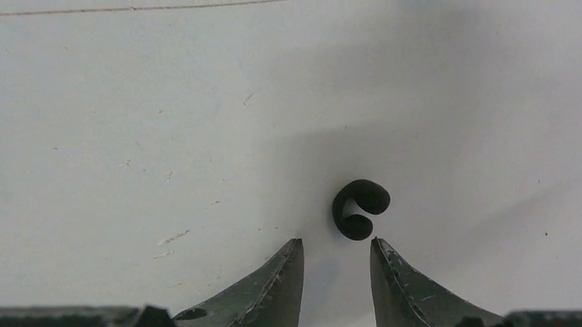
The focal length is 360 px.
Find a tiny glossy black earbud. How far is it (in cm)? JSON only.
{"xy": [363, 191], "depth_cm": 15.5}
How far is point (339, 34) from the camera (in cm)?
13.0
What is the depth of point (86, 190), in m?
0.100
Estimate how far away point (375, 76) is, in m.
0.146
